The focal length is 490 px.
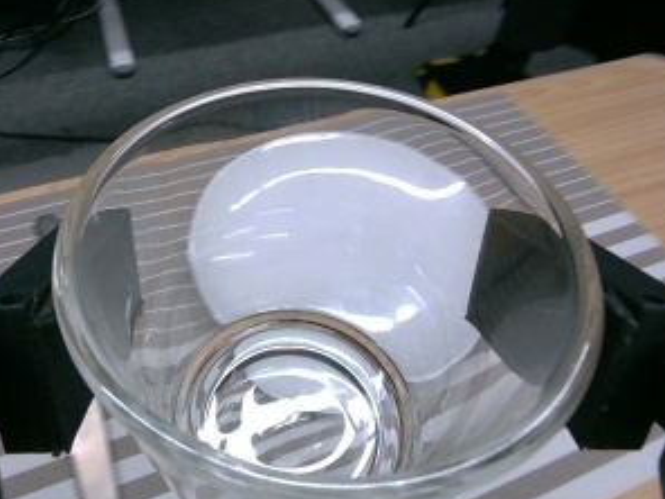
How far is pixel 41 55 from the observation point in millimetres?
1413

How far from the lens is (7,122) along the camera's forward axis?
1229 mm

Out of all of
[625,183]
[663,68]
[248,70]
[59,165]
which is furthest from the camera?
[248,70]

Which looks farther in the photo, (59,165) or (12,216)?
(59,165)

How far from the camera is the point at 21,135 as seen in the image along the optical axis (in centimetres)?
120.5

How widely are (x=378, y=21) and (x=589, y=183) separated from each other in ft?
5.102

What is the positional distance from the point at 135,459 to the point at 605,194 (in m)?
0.388

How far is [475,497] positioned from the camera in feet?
0.837

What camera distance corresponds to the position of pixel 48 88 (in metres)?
1.328

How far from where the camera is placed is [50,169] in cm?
115.3

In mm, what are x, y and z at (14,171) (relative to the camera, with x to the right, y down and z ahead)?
(-790, -194, 1128)

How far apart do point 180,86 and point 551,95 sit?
1190 mm

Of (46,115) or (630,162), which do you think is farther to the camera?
(46,115)

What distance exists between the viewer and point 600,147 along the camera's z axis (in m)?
0.446

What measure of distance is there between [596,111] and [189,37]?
142.7 cm

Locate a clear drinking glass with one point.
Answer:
(295, 434)

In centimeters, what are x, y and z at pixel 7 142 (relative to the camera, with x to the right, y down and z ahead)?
(-84.8, -28.0, 118.3)

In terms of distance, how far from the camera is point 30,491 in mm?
220
